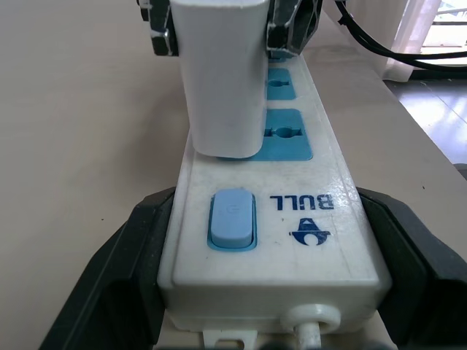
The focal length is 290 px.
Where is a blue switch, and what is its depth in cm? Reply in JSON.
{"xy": [232, 218], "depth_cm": 7.8}
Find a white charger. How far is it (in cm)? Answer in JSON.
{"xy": [222, 79], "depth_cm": 7.6}
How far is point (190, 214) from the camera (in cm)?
8.4
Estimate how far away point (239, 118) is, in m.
0.087
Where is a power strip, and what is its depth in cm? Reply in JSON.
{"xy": [292, 240], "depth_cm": 7.7}
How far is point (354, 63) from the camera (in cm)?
23.6
